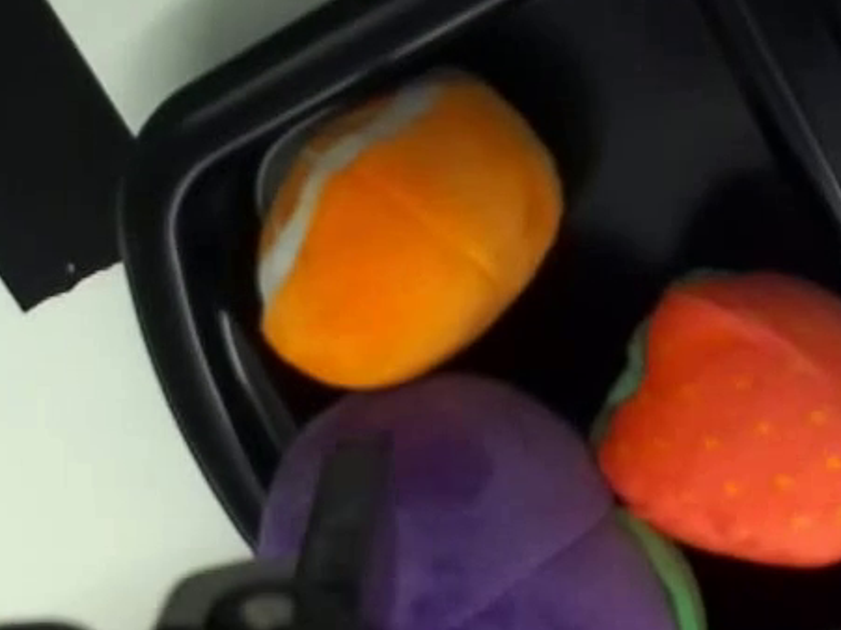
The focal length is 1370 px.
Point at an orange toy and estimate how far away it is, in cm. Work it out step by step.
Location: (771, 437)
Edges: (731, 555), (830, 296)
Size in pixels = √((830 - 731)² + (555 - 296)²) = 277 px
Physical size ≈ 4.6 cm
Depth = focal length × physical size / size in pixels = 1370 × 4.6 / 277 = 22.8 cm
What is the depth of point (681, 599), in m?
0.232
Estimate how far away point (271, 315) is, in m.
0.231
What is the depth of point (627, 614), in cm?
22.0
